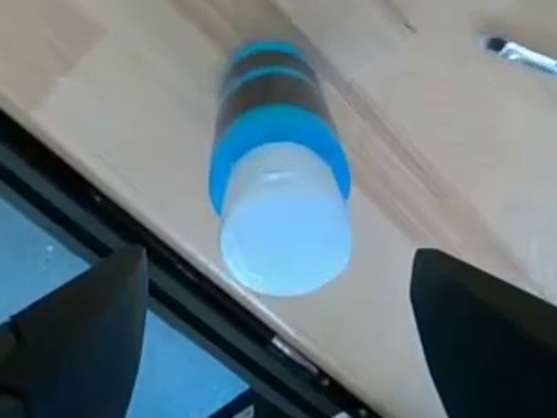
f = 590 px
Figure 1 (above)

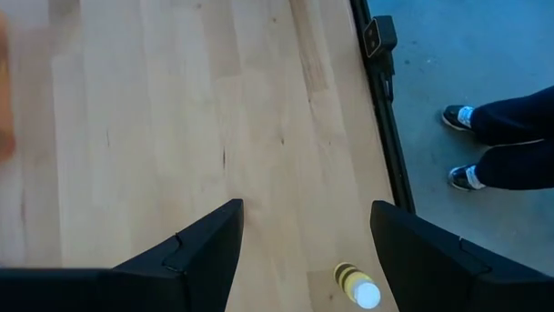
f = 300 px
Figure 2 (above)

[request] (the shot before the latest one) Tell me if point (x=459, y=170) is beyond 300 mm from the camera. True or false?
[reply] false
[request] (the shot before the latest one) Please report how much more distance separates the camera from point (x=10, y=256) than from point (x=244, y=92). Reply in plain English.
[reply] With point (x=244, y=92) set to zero depth, point (x=10, y=256) sits at 1050 mm.
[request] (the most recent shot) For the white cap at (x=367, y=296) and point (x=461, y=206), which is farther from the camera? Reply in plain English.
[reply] Of the white cap at (x=367, y=296) and point (x=461, y=206), the camera is farther from point (x=461, y=206).
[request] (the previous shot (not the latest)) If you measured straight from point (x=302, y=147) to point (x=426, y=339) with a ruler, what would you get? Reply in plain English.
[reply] The distance of point (x=302, y=147) from point (x=426, y=339) is about 48 mm.
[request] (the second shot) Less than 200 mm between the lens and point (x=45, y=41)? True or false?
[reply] false
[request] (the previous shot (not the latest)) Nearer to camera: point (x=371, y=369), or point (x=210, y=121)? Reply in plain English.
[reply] Weighing point (x=371, y=369) against point (x=210, y=121) for camera distance, the nearer is point (x=210, y=121).
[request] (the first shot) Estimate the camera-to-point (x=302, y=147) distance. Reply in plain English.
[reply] Point (x=302, y=147) is at a depth of 130 mm.
